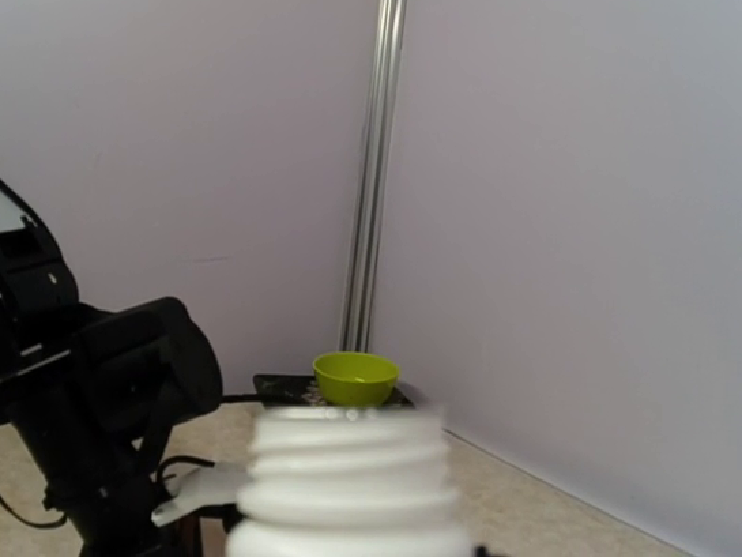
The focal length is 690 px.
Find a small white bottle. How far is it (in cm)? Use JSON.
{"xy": [351, 482], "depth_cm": 7.9}
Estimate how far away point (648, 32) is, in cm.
68.3
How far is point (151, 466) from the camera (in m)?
0.38
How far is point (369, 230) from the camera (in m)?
1.05
